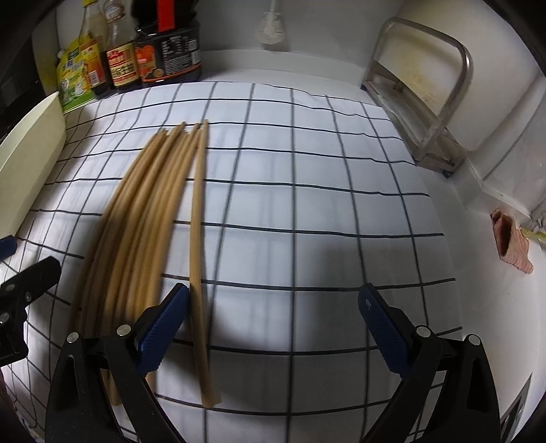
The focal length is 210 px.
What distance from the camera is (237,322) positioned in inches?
4.32

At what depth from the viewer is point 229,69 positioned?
0.28 meters

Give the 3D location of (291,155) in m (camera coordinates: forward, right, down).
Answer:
(0.171, 0.015, -0.066)

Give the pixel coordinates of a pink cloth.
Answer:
[508, 242]

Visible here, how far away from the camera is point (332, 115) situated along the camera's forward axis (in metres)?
0.20

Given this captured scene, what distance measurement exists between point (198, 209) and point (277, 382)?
12.1cm

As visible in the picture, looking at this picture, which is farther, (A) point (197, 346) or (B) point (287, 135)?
(B) point (287, 135)

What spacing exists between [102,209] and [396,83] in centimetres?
48.0

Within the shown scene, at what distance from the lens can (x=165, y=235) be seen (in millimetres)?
126

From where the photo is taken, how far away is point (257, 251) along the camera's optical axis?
131 mm

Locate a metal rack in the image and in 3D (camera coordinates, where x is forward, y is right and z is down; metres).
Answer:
(426, 102), at (0.159, 0.177, -0.151)

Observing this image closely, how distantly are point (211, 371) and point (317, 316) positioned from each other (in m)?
0.07

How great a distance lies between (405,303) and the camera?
0.378ft

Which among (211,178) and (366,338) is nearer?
(366,338)

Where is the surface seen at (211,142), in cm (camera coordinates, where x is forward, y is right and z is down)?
(17.4, -5.8, -8.3)

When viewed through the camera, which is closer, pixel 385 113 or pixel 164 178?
pixel 164 178

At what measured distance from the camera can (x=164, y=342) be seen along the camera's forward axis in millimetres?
75

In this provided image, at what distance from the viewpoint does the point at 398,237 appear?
0.451ft

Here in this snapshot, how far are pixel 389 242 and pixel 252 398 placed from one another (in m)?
0.14
